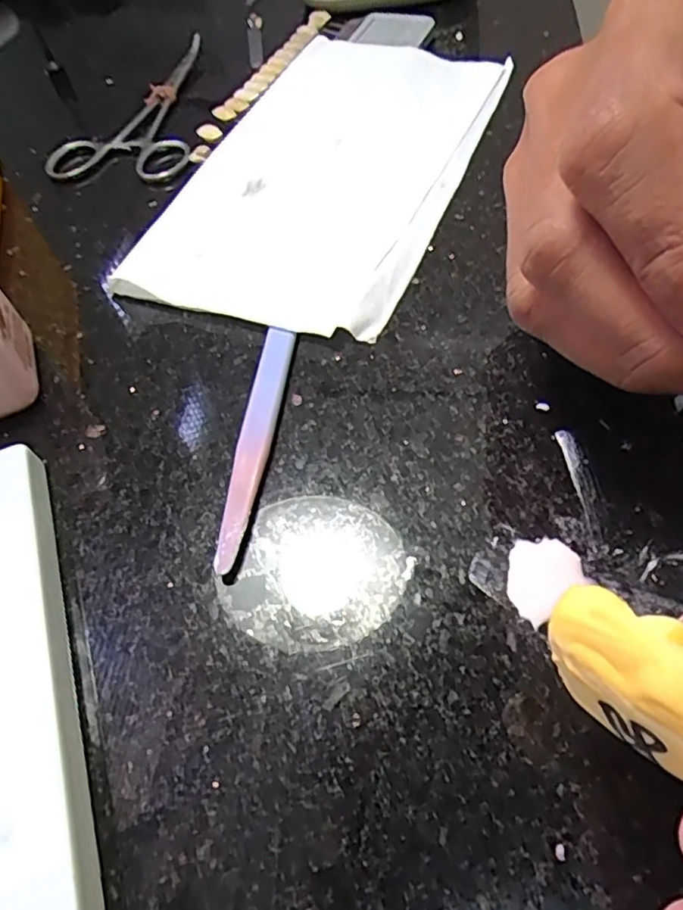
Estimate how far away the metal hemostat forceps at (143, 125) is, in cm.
29.0
